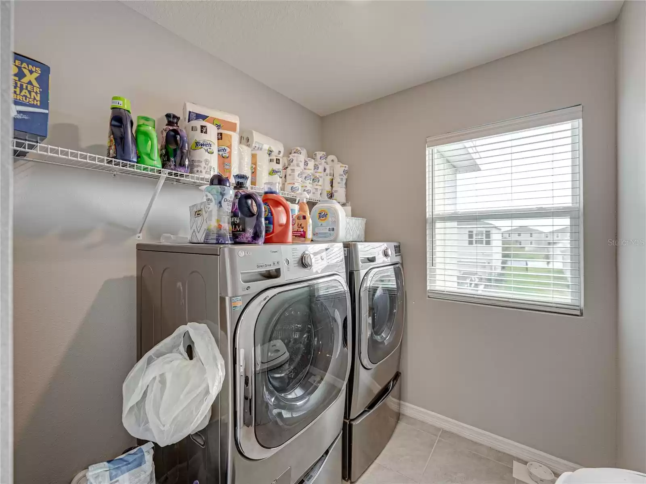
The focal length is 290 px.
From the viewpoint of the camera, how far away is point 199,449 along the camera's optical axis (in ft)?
3.78

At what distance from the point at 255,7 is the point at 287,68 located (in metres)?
0.55

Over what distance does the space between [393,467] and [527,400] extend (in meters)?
0.97

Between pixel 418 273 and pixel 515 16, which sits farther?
pixel 418 273

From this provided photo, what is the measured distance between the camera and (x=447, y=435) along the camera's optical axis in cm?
209

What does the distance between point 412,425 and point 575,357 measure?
1195 mm

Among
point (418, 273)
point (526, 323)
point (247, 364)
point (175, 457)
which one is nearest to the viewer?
point (247, 364)

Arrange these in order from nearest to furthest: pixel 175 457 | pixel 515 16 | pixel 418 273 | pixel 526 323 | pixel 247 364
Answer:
1. pixel 247 364
2. pixel 175 457
3. pixel 515 16
4. pixel 526 323
5. pixel 418 273

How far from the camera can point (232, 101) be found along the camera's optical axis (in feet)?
6.66

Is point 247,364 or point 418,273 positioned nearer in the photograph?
point 247,364

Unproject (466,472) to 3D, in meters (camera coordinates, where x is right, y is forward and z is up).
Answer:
(0.87, 1.76, -1.41)

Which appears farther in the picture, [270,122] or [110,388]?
[270,122]

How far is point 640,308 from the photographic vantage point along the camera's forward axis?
128 cm

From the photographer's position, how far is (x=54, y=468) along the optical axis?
4.19 ft

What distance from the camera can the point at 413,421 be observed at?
7.41 ft

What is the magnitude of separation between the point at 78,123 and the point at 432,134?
7.21 ft

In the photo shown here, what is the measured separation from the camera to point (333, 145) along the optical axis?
280 centimetres

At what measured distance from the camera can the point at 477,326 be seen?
2035 mm

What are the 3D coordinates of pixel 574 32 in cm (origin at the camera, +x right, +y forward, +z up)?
(150, 171, 125)

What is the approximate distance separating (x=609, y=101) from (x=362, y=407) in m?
2.28

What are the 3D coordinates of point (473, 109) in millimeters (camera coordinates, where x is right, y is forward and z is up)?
(1076, 2059, 952)

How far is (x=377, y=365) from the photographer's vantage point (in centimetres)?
188

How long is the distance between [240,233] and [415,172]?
5.22ft
